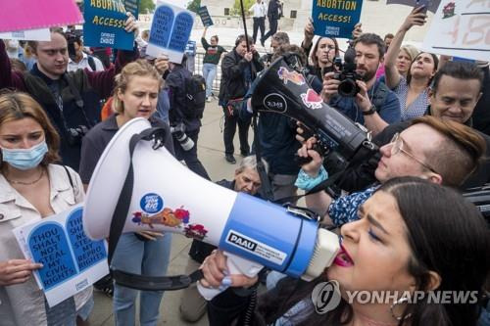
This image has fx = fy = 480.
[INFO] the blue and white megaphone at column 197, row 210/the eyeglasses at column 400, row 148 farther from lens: eyeglasses
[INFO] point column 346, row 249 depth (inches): 31.4
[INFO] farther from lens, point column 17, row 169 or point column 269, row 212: point column 17, row 169
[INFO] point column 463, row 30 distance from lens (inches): 47.1
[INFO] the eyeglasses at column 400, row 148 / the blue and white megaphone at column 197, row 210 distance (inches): 19.4
